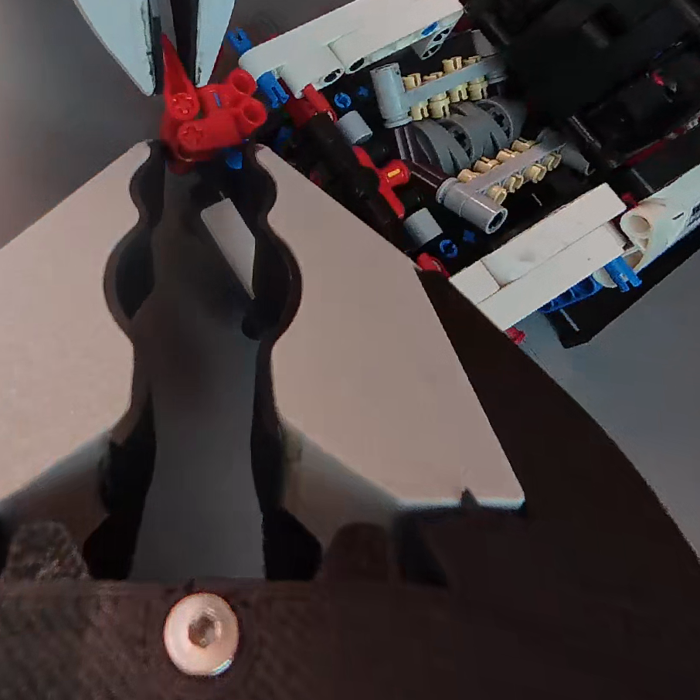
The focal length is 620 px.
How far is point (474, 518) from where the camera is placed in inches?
2.86

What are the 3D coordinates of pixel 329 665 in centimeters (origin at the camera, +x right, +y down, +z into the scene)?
(-0.3, 2.3, 5.6)

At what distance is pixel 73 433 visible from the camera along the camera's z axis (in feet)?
0.226

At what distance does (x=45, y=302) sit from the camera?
0.268ft

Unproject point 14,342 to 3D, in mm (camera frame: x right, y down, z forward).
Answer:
(-44, -1, 76)

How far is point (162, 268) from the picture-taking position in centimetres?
15.9

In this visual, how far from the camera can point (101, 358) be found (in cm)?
7.7

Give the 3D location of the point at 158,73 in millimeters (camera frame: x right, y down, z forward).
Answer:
(-42, -60, 122)

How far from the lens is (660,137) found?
0.158 meters

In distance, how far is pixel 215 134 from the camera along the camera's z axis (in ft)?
0.435

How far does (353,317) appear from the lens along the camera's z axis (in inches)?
3.54

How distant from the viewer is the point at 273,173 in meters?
0.115
